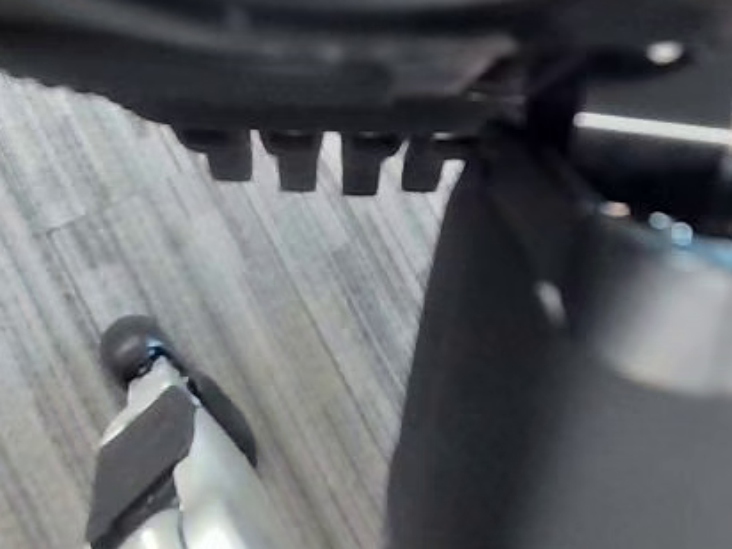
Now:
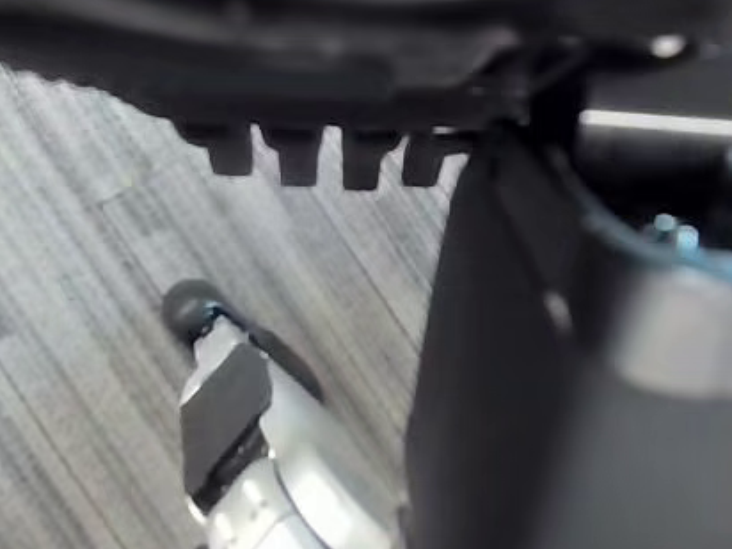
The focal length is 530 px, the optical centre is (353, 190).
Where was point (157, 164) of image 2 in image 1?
[114, 195]
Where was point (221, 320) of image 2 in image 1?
[160, 362]
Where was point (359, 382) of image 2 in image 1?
[298, 440]
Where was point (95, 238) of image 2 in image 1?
[38, 267]
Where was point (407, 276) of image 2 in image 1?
[357, 331]
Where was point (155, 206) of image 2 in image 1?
[106, 238]
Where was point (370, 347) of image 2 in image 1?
[312, 403]
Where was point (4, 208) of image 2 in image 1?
out of view
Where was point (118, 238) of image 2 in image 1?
[63, 269]
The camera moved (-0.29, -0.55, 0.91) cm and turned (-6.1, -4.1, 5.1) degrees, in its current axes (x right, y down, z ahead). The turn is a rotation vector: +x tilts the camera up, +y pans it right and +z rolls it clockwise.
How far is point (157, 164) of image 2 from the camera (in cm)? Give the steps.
Same point in image 1: (114, 195)
Lens distortion: small
With the camera's turn undone = (114, 195) rotated by (6.1, 4.1, -5.1) degrees = (157, 158)
Shift in y = 158 - 164 = -6 px, too small to triangulate
Estimated depth: about 54.8 cm
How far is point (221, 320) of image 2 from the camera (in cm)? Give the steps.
Same point in image 1: (160, 362)
Lens distortion: small
With the camera's turn undone = (160, 362) rotated by (6.1, 4.1, -5.1) degrees = (219, 312)
Shift in y = 312 - 320 = -8 px, too small to triangulate
Estimated depth: about 52.0 cm
